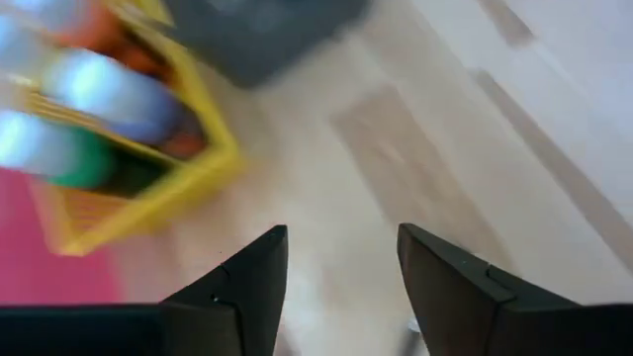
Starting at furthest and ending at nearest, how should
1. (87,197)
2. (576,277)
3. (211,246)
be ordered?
1. (211,246)
2. (87,197)
3. (576,277)

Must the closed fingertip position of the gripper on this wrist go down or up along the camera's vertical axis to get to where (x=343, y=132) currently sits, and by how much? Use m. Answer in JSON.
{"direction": "up", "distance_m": 0.052}

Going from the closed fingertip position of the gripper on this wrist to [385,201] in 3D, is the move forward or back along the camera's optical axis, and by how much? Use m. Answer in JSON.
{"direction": "forward", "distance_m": 0.091}

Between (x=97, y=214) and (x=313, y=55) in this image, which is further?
(x=313, y=55)

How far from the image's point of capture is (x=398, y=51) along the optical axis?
0.218 metres

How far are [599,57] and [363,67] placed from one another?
139 millimetres

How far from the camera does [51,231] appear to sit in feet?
0.848

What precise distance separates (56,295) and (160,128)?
0.188m

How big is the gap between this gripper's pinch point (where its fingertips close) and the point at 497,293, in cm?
5.5

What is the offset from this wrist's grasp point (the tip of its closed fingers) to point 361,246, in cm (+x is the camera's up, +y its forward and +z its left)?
(-2.1, 8.8, -1.6)

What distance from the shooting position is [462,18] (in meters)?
0.212

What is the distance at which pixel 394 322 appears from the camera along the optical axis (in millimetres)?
185

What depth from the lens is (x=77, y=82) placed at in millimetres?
141

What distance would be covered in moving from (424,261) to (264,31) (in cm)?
22.3

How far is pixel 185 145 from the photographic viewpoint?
0.576 feet

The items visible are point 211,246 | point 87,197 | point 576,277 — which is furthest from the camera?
point 211,246

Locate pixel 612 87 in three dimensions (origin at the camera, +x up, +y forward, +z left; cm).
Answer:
(5.4, 18.2, -16.9)

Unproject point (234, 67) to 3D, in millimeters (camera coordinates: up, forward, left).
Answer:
(88, 247, 65)

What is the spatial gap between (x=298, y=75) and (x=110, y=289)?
0.210m

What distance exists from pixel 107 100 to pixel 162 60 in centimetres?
10.1

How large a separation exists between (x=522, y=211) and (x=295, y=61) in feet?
0.584

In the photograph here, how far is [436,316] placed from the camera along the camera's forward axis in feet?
0.259

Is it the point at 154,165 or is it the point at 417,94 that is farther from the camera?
the point at 417,94

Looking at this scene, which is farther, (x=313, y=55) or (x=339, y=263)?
(x=313, y=55)

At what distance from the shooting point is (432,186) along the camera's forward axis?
19.5cm

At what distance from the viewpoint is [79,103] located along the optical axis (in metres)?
0.138

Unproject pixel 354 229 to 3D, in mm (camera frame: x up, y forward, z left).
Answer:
(-31, 201, -23)
